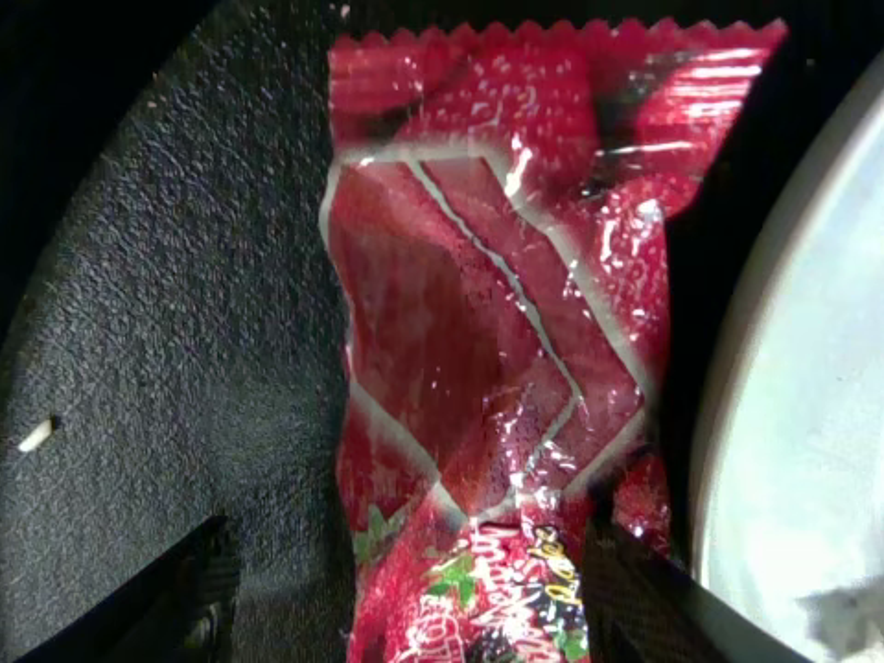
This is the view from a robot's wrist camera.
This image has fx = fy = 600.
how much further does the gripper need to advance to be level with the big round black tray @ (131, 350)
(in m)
0.008

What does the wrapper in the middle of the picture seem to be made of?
It seems to be made of thin, shiny plastic film.

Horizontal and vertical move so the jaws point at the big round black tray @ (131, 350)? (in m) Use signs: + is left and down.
[+0.041, -0.031]

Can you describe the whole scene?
A shiny red packet with a zigzag top edge and a partly see-through panel lies on a dark, textured, rounded surface. The edge of a smooth white object curves along the right side, and a tiny pale fragment lies on the left. Dark gripper fingers reach in from the bottom corners.

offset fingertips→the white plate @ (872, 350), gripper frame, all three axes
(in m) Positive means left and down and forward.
[-0.068, -0.032, +0.006]

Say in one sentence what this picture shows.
It is a close-up of a crinkled red snack-style packet on a dark textured surface next to a smooth white rounded object.

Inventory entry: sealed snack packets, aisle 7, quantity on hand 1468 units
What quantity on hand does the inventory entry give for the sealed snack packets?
The entry gives a quantity of 1468 units.

